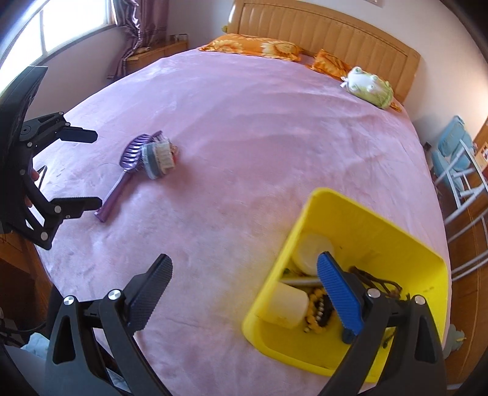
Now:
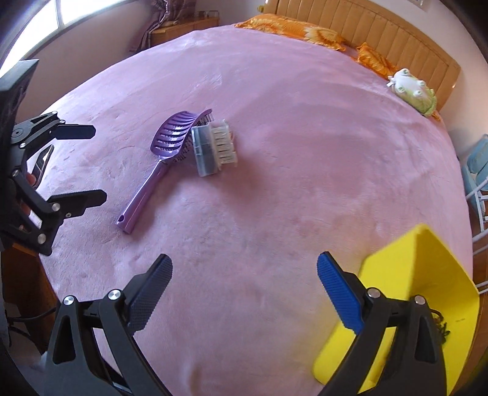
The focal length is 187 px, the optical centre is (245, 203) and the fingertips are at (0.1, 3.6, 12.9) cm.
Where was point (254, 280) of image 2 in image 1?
[183, 245]
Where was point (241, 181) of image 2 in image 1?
[179, 179]
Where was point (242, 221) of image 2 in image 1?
[176, 206]
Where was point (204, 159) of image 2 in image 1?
[150, 166]
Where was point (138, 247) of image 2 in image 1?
[109, 229]
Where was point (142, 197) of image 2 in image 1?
[113, 197]
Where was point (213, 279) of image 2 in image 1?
[154, 245]
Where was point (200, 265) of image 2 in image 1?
[147, 236]
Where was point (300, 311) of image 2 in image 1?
[220, 270]
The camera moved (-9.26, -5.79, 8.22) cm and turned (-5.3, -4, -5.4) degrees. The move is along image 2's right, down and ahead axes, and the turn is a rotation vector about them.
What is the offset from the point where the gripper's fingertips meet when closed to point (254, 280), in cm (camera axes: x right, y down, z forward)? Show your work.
Match in image 1: (183, 245)
Lens distortion: too large to triangulate
Estimated depth ≈ 20.4 cm
Right of the camera ≈ 1.0 cm
Down from the camera ≈ 9.0 cm
From the fingertips = (right, down, depth) − fingertips = (1.0, 9.0, 20.4) − (0.1, 3.6, 12.9) = (0.9, 5.4, 7.5) cm
Between the fingers? no
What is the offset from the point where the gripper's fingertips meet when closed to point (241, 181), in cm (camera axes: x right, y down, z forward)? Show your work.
Match in image 1: (179, 179)
Lens distortion: too large to triangulate
Estimated depth ≈ 26.5 cm
Right of the camera = (x − centre x) × depth ÷ focal length = (241 − 245) × 26.5 ÷ 187 = -0.6 cm
Down from the camera = (y − centre y) × depth ÷ focal length = (181 − 203) × 26.5 ÷ 187 = -3.1 cm
From the fingertips = (right, down, depth) − fingertips = (-0.6, -3.1, 26.5) − (0.1, 3.6, 12.9) = (-0.7, -6.7, 13.6) cm
Between the fingers? no
